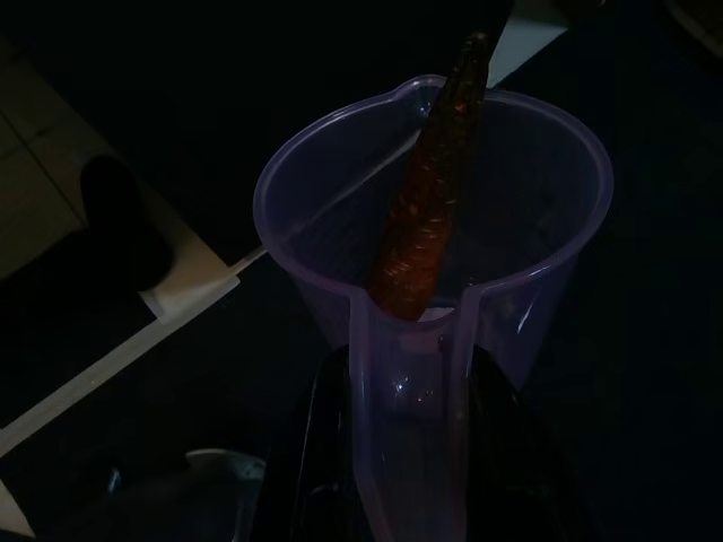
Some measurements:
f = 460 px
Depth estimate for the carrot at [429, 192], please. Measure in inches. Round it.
5 inches, roughly.
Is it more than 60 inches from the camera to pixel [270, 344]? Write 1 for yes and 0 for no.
0
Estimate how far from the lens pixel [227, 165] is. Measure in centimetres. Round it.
Pixel [227, 165] sits about 39 centimetres away.
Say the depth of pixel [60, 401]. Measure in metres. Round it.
That's 0.59 metres.
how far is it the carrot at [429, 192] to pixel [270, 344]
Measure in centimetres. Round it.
The distance is about 50 centimetres.
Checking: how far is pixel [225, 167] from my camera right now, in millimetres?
394 millimetres or so.
